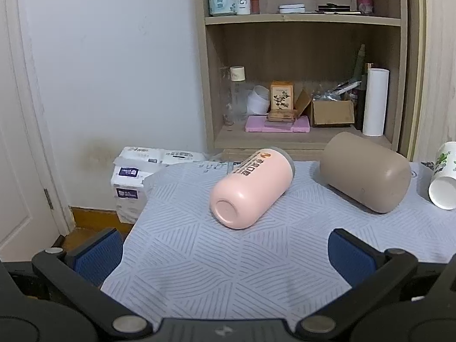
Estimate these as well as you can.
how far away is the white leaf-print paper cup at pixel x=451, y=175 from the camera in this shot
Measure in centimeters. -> Around 32.8 centimeters.
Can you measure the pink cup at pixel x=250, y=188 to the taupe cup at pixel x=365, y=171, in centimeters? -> Around 13.7 centimeters.
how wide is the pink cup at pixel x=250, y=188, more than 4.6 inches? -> No.
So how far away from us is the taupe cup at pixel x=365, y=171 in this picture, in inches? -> Around 13.7 inches.
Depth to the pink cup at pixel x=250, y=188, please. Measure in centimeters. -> Around 34.0 centimeters.
